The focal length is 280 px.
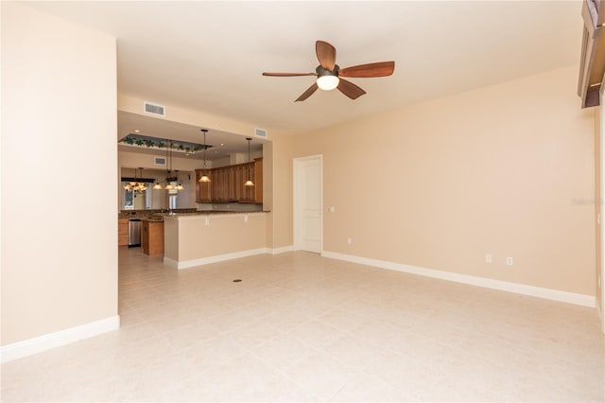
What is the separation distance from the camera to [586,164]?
329 cm

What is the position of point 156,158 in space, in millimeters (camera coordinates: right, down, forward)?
(-4698, -1384, 8852)

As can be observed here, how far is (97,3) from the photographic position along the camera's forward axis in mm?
2246

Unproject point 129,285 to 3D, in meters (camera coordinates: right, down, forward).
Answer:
(-2.65, 1.28, 4.20)

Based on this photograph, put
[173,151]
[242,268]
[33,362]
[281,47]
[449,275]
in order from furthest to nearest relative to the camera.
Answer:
[173,151]
[242,268]
[449,275]
[281,47]
[33,362]

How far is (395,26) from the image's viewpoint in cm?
256

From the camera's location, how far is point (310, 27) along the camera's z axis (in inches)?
101

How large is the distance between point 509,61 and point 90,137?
4.58m

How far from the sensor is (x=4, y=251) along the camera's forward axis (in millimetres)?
2170

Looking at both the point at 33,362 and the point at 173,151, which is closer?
the point at 33,362

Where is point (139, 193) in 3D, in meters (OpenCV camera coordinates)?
(-5.93, -0.29, 10.00)

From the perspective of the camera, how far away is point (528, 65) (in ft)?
10.9

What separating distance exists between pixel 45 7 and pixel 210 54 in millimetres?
1347

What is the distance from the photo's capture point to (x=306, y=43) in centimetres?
281

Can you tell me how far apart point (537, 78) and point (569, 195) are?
1533mm

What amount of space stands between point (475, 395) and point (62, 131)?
381 centimetres

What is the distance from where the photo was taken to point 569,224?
3381 mm

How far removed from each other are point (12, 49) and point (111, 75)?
67cm

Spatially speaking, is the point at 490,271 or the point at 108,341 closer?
the point at 108,341

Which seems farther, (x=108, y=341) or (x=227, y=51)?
(x=227, y=51)

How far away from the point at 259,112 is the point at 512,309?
4.70m

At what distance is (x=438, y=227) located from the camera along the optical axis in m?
4.46

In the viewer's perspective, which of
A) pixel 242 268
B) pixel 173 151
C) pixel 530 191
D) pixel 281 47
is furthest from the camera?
pixel 173 151
